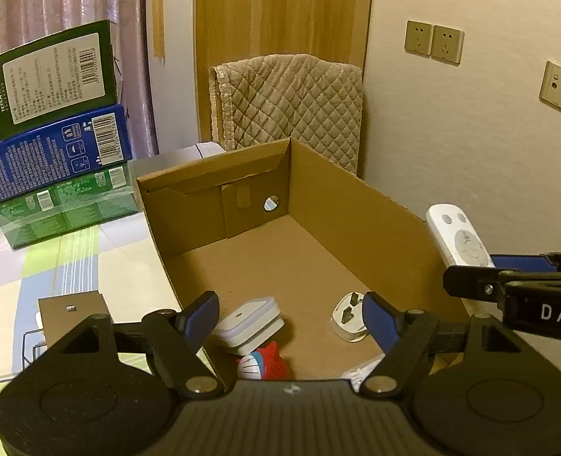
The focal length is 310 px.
* **the spot at pixel (179, 184) distance from lens:** 0.346 m.
* **estimated depth of the spot at pixel (215, 183):** 0.373 m.
* **depth at the spot at pixel (349, 167):** 0.860 m.
* **farther from viewpoint the spot at pixel (219, 264) vs the spot at pixel (163, 390):** The spot at pixel (219, 264).
